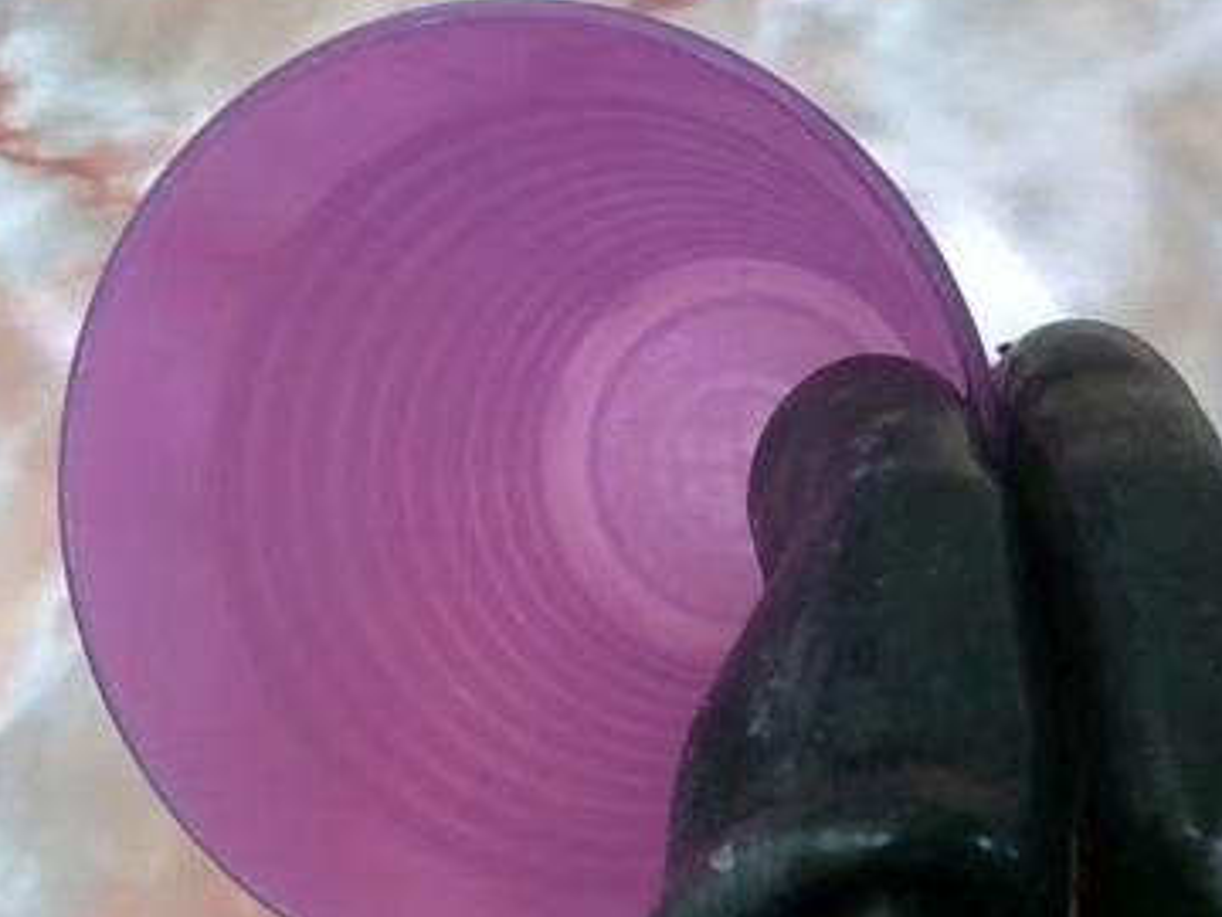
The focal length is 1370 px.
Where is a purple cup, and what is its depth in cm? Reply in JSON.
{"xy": [449, 327], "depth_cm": 13.8}
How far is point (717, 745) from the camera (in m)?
0.07
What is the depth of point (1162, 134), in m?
0.20
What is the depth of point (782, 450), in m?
0.10
